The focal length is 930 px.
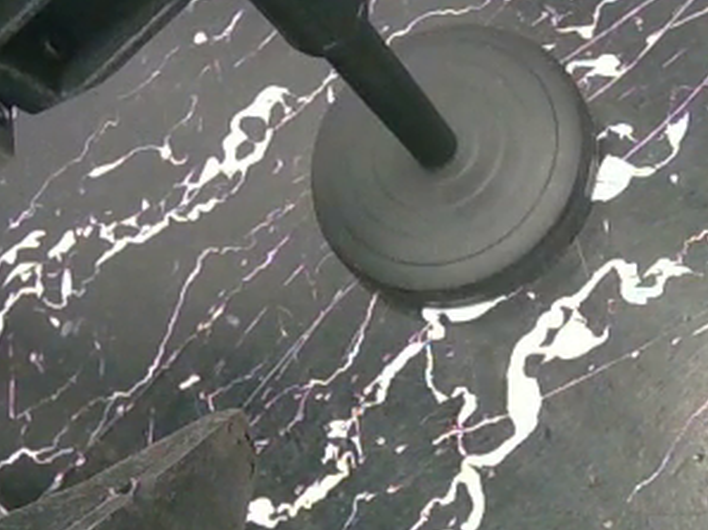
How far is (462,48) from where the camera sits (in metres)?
0.357

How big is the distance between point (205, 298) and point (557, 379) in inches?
5.97

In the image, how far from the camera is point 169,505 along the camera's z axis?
11.8 cm

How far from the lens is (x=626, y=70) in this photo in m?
0.346

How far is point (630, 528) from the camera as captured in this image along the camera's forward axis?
0.932 feet

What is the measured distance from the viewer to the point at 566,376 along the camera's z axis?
0.312 metres

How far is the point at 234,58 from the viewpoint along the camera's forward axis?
43.4 cm

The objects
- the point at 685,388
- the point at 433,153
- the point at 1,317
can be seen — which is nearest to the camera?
the point at 685,388

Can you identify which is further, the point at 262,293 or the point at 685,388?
the point at 262,293

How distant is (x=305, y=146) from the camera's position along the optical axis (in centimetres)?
39.8

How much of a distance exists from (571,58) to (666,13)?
0.131ft

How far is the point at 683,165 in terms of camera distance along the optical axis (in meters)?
0.322

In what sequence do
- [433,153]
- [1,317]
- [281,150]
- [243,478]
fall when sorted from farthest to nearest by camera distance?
[1,317] → [281,150] → [433,153] → [243,478]

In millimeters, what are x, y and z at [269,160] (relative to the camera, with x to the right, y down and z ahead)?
(-34, -43, 403)

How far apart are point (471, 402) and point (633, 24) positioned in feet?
0.520

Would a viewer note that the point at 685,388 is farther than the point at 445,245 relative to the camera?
No

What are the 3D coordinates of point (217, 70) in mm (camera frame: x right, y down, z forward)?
(-59, -86, 435)

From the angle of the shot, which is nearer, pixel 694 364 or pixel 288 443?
pixel 694 364

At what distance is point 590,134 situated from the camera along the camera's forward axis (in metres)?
0.338

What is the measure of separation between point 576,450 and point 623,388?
26 millimetres

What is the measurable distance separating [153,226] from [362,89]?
16.0 cm

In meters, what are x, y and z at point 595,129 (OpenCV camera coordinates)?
(0.090, -0.051, 0.342)

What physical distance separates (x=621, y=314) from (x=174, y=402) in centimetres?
17.8
